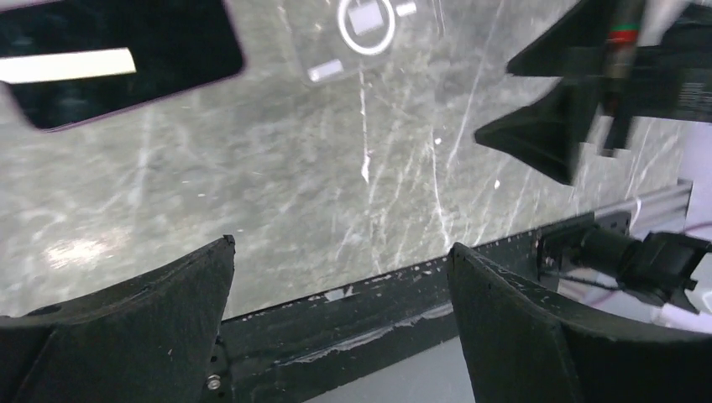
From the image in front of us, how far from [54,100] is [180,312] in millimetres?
220

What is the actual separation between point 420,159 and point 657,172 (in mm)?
473

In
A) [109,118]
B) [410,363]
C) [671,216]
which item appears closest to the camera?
[109,118]

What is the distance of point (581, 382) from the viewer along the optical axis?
0.199ft

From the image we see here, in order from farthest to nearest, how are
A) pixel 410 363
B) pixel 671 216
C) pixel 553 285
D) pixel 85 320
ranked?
pixel 671 216
pixel 553 285
pixel 410 363
pixel 85 320

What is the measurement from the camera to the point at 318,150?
32.3 centimetres

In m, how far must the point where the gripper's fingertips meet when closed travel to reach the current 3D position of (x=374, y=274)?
0.24

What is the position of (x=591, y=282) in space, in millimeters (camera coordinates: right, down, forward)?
(352, 117, 535)

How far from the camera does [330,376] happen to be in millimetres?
388

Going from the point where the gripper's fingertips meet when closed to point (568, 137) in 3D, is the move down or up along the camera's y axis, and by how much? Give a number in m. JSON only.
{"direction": "up", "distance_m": 0.058}

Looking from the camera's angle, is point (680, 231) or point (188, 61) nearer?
point (188, 61)

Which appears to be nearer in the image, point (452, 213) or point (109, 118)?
point (109, 118)

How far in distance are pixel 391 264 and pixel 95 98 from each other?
29.6 cm

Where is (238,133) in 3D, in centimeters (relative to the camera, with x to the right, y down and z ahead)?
(-9.3, -5.6, 29.1)

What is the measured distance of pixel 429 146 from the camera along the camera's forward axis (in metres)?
0.37

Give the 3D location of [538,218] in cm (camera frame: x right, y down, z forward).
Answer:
(24.4, 2.0, 48.0)

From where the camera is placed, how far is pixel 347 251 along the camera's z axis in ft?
1.19

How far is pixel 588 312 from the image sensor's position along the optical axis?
0.08 meters

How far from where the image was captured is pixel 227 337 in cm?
33.0

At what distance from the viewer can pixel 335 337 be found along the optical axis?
38.2cm

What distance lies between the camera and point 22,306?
257 mm

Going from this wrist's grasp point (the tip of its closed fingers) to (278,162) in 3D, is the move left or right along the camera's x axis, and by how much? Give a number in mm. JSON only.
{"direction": "left", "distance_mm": 60}

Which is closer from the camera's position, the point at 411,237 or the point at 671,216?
the point at 411,237

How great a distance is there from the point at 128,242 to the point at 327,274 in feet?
0.57

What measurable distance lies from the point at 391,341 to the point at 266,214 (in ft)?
0.70

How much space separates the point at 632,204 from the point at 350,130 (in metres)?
0.51

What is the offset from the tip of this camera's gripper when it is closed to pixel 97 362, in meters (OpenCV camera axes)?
(-0.044, 0.013, -0.079)
